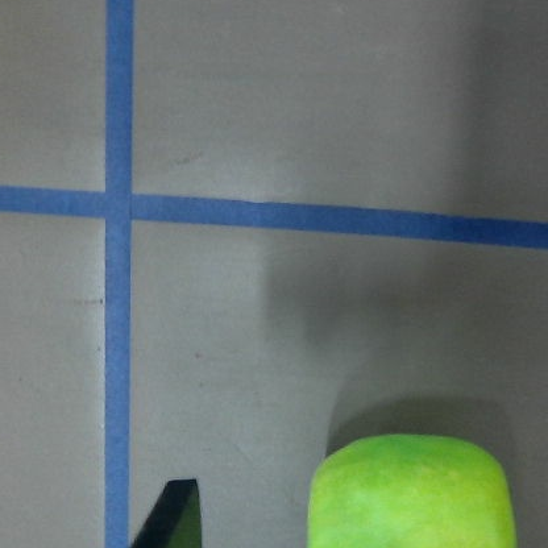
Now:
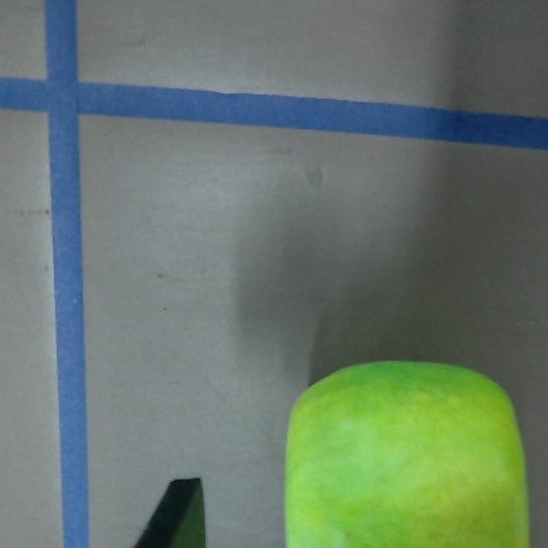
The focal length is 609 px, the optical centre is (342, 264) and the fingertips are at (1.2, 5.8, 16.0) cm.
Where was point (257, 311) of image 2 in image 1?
[281, 386]
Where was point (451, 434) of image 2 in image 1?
[450, 504]
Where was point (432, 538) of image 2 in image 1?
out of view
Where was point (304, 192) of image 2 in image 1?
[324, 285]
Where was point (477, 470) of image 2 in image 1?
[473, 537]
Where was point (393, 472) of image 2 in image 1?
[401, 538]
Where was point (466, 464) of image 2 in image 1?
[464, 531]
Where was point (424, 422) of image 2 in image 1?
[427, 493]
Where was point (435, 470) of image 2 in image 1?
[436, 537]
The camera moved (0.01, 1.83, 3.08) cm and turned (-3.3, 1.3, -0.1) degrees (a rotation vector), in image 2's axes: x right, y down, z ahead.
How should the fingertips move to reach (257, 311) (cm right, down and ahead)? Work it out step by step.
Match in image 1: (281, 386)
Lens distortion: small
With the camera's turn undone = (281, 386) rotated by (3.3, -1.3, 0.1) degrees = (267, 350)
Shift in y = 350 - 311 = 39 px
Pixels from centre = 350 - 264 = 86 px
Depth = (focal length × move down - pixels from centre × move ahead) / shift = (609 × 1.83 - 86 × 3.08) / 39 = (1114.47 - 264.88) / 39 = 849.59 / 39 = 21.8 cm
Right of the camera = (x - centre x) × depth / focal length = (257 - 342) × 21.8 / 609 = -3.0 cm
Down from the camera = (y - centre y) × depth / focal length = (311 - 264) × 21.8 / 609 = 1.7 cm
Offset = (right, down, depth) - fingertips = (-3.0, 1.7, 21.8) - (1.2, 5.8, 16.0) = (-4.2, -4.1, 5.8) cm
Between the fingers? no
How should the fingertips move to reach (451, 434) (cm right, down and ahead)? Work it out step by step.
Match in image 1: (450, 504)
Lens distortion: small
With the camera's turn undone = (450, 504) rotated by (3.3, -1.3, 0.1) degrees = (433, 464)
Shift in y = 464 - 434 = 30 px
Pixels from centre = 464 - 264 = 200 px
Depth = (focal length × move down - pixels from centre × move ahead) / shift = (609 × 1.83 - 200 × 3.08) / 30 = (1114.47 - 616) / 30 = 498.47 / 30 = 16.6 cm
Right of the camera = (x - centre x) × depth / focal length = (451 - 342) × 16.6 / 609 = 3.0 cm
Down from the camera = (y - centre y) × depth / focal length = (434 - 264) × 16.6 / 609 = 4.6 cm
Offset = (right, down, depth) - fingertips = (3.0, 4.6, 16.6) - (1.2, 5.8, 16.0) = (1.8, -1.2, 0.6) cm
Between the fingers? maybe
